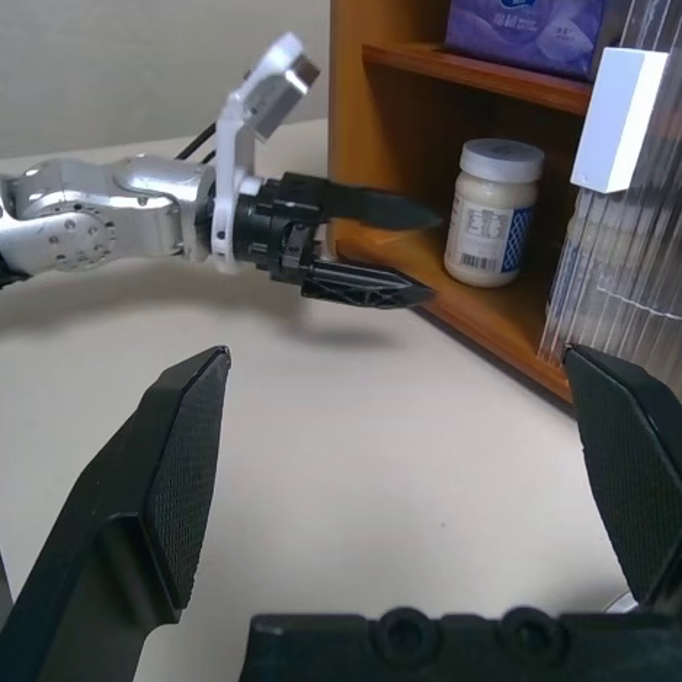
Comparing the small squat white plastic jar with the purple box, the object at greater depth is the small squat white plastic jar.
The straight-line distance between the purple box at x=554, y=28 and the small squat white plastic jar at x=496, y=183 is 3.6 inches.
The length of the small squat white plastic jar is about 3.9 inches.
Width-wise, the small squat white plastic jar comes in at 2.0 inches.
